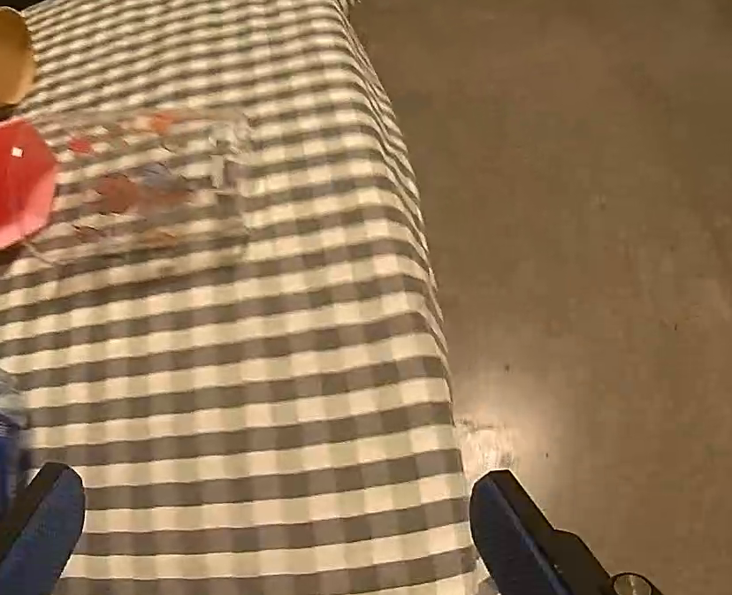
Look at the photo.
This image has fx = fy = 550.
> Guess how far the point at x=444, y=507 is from the lens. (Unit: centimeters) No need to be exact.
18
> Guess how far the point at x=372, y=496 is from the lens. (Unit: centimeters) No need to be exact.
19
> Guess how far the point at x=23, y=553 is from the lens. (Unit: centimeters) No need to be exact.
7
> Guess how far the point at x=86, y=232 is from the lens. (Unit: centimeters) No need to be exact.
23
> Guess how far the point at x=552, y=187 is from the lens. (Unit: centimeters) No need to be exact.
89
> Guess how far the point at x=418, y=95 is from the lens. (Unit: centimeters) No need to be exact.
101
